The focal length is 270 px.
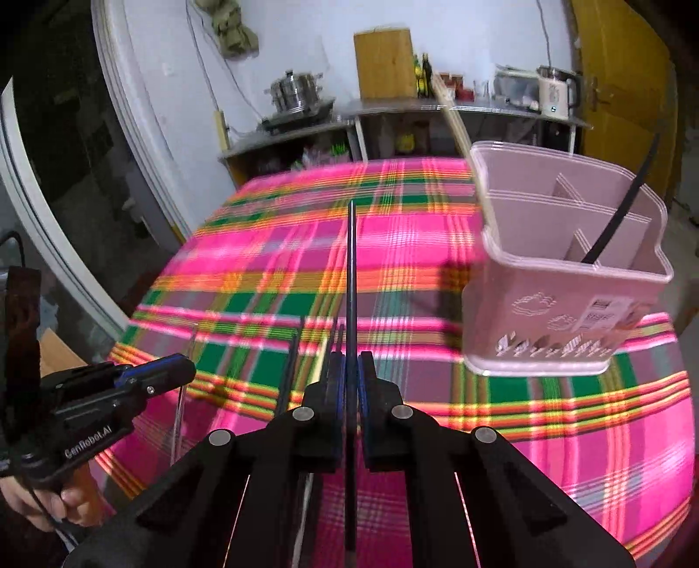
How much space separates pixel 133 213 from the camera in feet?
6.202

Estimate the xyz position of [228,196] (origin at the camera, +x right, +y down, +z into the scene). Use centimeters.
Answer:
(-66.2, -54.3, 132.3)

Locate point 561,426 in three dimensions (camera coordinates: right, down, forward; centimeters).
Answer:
(15.8, 9.8, 13.4)

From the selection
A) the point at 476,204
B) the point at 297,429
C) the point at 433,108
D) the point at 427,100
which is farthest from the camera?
the point at 427,100

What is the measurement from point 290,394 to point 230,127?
1541 millimetres

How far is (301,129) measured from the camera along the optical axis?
1.040m

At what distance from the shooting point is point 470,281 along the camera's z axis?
0.797 ft

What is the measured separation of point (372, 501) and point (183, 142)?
1.417 metres

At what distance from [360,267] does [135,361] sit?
0.323m

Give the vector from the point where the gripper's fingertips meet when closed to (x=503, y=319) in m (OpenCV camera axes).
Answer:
(0.093, -0.021, 0.013)

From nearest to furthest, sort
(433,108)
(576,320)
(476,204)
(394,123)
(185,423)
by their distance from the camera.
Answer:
(576,320), (185,423), (476,204), (433,108), (394,123)

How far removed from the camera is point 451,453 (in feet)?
0.209

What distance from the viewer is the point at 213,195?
1224 mm

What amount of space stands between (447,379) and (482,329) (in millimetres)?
49

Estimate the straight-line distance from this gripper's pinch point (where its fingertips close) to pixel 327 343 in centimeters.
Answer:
10.9

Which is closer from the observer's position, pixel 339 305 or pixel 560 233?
pixel 560 233

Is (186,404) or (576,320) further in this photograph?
(186,404)

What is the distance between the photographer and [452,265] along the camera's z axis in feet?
0.875

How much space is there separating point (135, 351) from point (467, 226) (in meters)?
0.474

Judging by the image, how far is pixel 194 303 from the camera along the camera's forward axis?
32.1 centimetres

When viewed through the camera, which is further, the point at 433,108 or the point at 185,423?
the point at 433,108

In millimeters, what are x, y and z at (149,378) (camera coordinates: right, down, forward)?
(-124, 53, 129)

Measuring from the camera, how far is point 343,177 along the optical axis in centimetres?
49.0

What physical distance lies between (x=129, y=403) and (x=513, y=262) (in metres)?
0.214

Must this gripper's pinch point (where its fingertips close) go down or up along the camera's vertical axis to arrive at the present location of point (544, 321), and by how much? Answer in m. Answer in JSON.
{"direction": "up", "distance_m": 0.019}

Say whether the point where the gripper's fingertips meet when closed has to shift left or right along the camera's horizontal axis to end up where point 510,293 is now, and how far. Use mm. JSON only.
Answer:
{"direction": "right", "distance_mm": 87}

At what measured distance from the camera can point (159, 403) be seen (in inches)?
8.78
